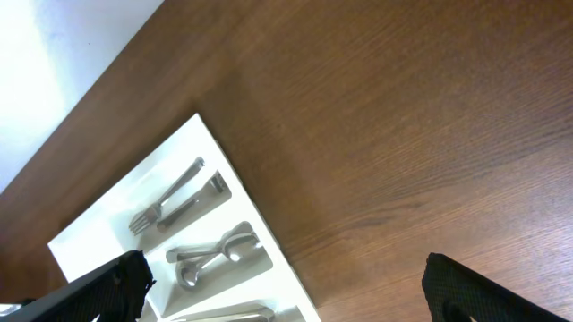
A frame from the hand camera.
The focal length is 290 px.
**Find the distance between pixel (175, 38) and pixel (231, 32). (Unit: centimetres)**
It comes to 9.4 centimetres.

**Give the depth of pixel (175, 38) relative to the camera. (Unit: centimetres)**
I'd estimate 42.3 centimetres.

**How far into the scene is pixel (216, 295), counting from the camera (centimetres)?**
The depth is 40.4 centimetres.

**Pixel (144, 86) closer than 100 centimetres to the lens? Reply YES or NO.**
YES.

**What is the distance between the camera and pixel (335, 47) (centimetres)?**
I'd estimate 34.2 centimetres.

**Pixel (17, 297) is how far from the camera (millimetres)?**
Pixel (17, 297) sits about 698 millimetres away.

